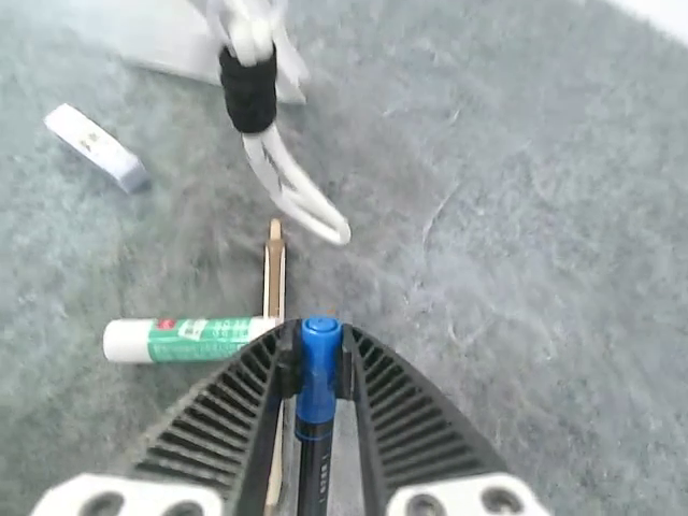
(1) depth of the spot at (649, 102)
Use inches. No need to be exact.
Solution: 14 inches
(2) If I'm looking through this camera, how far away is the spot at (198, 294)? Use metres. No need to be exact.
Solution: 0.26 metres
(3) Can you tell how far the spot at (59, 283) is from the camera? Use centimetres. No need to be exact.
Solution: 26 centimetres
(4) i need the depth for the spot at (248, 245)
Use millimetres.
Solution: 274 millimetres
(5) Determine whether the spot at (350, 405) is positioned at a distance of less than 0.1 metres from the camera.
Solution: no
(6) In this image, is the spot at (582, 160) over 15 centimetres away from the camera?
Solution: yes
